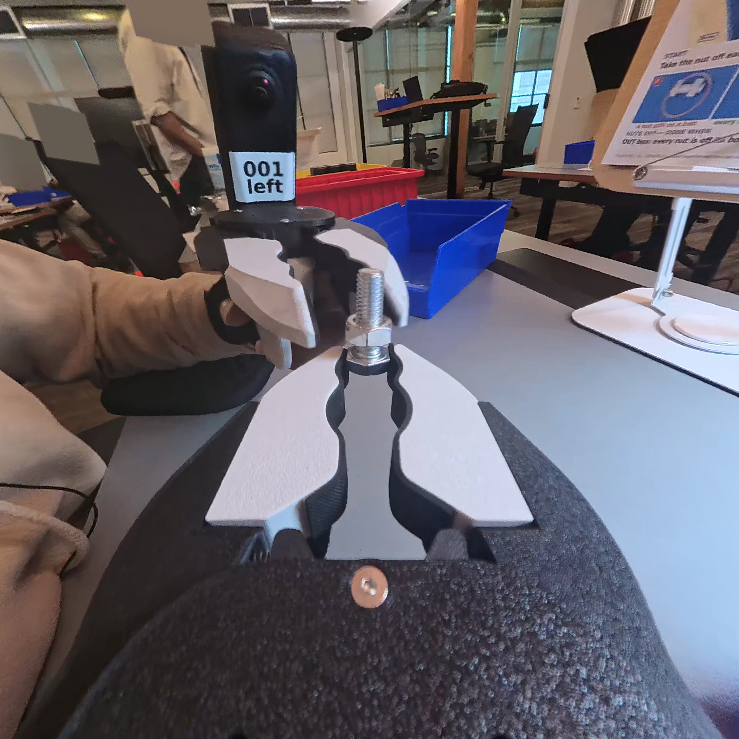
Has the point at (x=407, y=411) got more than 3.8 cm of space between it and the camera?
Yes
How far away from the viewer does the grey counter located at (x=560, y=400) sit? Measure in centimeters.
29.0
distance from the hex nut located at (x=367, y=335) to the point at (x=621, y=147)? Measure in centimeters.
40.6
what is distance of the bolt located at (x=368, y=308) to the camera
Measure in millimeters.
107
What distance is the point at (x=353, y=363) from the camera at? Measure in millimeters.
116
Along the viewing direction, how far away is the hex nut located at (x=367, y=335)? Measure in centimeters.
10.9
